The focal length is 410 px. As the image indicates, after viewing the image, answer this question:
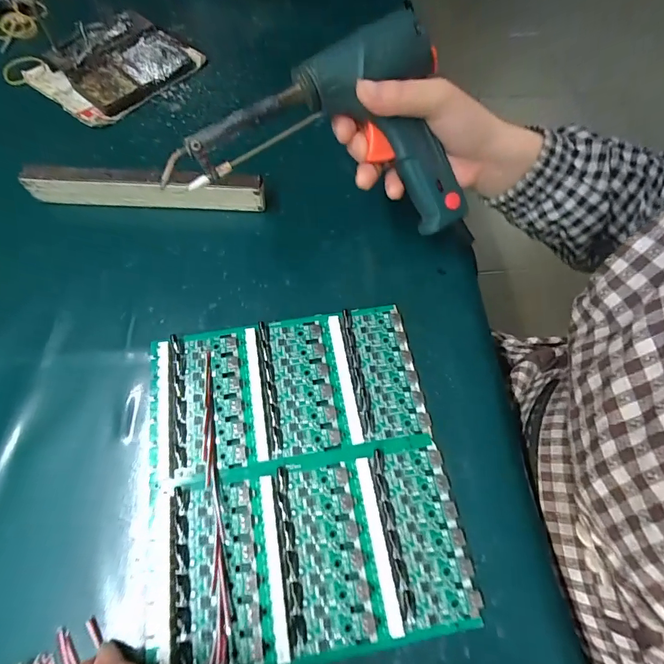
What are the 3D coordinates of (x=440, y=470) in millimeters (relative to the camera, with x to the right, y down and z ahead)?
(72, 92, 269)

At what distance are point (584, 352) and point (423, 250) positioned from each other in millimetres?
146

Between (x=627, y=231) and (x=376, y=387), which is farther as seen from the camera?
(x=627, y=231)

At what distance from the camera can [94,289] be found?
33.2 centimetres

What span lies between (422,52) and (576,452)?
272mm

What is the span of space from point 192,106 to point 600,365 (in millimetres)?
425

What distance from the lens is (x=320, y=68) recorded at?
256 millimetres

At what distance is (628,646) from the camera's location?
24.8 centimetres

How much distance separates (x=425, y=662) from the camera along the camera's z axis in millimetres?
228

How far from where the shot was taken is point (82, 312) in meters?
0.321

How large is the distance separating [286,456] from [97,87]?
40.6cm

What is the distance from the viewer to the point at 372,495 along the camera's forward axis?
25.8 cm

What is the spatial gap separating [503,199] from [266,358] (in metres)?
0.226

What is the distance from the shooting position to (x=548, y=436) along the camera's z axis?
32.2 centimetres

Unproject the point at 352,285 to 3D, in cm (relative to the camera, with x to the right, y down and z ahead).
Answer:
(1.6, -3.8, 33.3)

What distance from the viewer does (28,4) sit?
1.496 feet

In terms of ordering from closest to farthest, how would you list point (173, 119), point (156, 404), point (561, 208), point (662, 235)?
point (662, 235) → point (156, 404) → point (561, 208) → point (173, 119)

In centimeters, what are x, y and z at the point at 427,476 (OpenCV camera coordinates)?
(6.3, 9.5, 26.8)

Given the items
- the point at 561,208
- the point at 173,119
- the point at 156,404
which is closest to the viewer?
the point at 156,404

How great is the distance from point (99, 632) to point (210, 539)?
2.86 inches

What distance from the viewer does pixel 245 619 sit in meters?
0.232

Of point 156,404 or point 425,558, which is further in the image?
point 156,404

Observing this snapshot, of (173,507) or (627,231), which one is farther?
(627,231)
